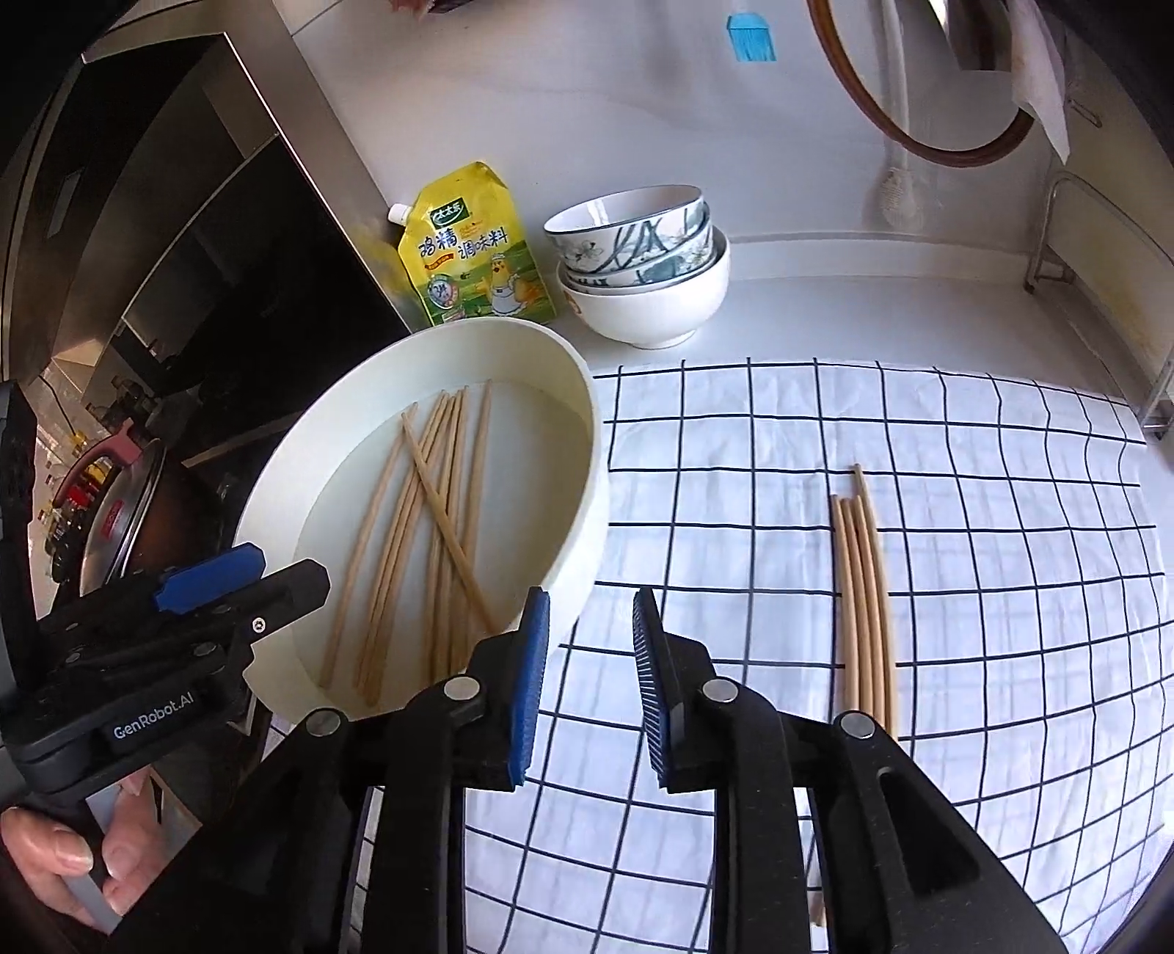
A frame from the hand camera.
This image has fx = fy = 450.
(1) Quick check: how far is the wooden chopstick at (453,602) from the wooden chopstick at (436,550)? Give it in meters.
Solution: That's roughly 0.039 meters.
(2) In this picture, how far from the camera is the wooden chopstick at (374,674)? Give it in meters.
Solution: 0.232 meters, roughly.
